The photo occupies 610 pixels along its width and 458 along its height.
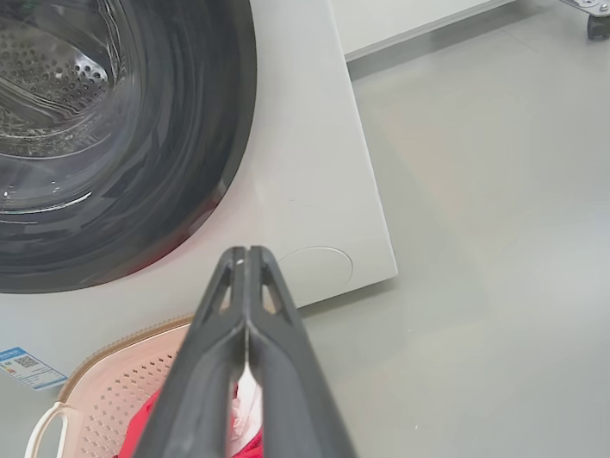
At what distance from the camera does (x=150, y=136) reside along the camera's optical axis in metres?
0.41

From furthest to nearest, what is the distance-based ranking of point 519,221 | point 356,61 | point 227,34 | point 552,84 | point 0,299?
point 356,61
point 552,84
point 519,221
point 0,299
point 227,34

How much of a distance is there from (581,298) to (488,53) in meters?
0.70

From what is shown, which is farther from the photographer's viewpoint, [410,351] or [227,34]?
[410,351]

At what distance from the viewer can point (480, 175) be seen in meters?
0.75

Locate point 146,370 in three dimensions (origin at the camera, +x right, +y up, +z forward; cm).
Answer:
(-20.4, -18.1, 52.1)

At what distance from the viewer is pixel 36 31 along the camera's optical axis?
373 mm

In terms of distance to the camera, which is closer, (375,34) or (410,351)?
(410,351)

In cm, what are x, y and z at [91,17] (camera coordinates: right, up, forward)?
(-19.0, 18.9, 36.9)

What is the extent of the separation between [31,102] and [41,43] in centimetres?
6.1

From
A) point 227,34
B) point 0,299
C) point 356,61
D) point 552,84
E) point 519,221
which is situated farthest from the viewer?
point 356,61

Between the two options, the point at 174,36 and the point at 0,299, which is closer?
the point at 174,36

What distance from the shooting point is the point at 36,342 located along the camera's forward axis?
547mm

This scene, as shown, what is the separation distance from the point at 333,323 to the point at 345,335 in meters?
0.03

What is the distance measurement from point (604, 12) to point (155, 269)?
977 mm

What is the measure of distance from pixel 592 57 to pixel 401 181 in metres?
0.47

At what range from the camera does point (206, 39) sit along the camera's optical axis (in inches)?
13.88

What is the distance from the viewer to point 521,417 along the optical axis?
46.0 cm

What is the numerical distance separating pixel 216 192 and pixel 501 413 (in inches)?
15.21

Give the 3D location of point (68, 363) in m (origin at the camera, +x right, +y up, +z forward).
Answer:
(-0.346, -0.197, 0.583)

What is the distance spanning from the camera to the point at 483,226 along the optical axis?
0.67m

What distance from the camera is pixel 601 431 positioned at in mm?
429

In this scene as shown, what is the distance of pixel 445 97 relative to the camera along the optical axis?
3.152 ft
